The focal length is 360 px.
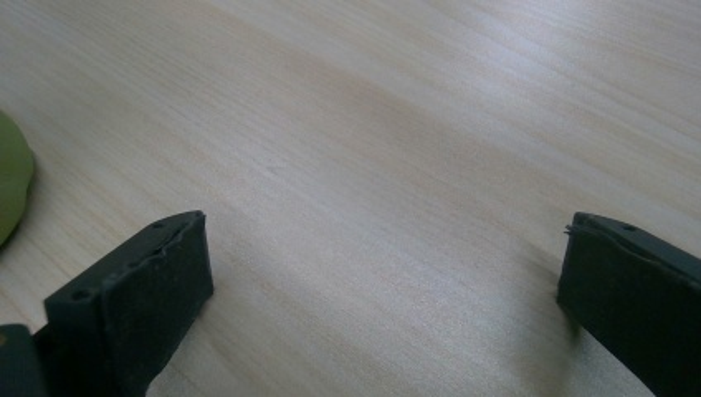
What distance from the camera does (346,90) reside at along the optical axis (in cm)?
12.9

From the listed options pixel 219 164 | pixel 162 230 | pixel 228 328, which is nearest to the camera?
pixel 162 230

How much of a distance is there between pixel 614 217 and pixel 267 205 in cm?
10.4

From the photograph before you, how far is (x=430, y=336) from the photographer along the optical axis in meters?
0.092

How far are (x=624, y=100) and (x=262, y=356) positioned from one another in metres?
0.147

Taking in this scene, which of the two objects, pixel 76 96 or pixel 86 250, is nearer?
pixel 86 250

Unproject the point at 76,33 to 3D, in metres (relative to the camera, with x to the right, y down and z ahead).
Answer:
(-0.110, -0.066, 0.143)

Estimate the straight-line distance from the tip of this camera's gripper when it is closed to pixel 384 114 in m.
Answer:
0.038

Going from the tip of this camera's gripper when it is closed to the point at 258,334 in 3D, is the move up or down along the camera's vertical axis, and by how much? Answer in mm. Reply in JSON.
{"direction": "down", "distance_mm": 29}

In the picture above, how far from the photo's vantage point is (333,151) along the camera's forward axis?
118 mm

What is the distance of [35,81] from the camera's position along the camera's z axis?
0.432 feet

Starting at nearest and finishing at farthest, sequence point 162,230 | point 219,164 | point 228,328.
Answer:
1. point 162,230
2. point 228,328
3. point 219,164

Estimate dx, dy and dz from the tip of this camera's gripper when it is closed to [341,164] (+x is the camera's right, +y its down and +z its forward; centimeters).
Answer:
(-1.2, -1.7, 0.3)

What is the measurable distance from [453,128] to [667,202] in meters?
0.068

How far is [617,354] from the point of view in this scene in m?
0.066

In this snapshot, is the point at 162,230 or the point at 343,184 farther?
the point at 343,184

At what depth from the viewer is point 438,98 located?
128 mm

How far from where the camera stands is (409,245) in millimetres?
103

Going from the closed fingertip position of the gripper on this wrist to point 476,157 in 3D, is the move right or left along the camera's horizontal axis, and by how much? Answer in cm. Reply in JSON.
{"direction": "right", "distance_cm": 3.2}

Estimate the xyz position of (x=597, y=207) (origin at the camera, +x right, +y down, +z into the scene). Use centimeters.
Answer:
(7.5, 0.3, 10.9)

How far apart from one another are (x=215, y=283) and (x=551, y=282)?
0.092m

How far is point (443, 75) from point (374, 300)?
0.086m

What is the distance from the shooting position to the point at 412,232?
10.5cm

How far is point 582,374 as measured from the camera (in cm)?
8.8

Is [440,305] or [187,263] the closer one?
[187,263]

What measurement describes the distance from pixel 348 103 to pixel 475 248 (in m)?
0.065

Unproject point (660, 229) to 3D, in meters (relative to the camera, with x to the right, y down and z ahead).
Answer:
(0.092, 0.009, 0.105)
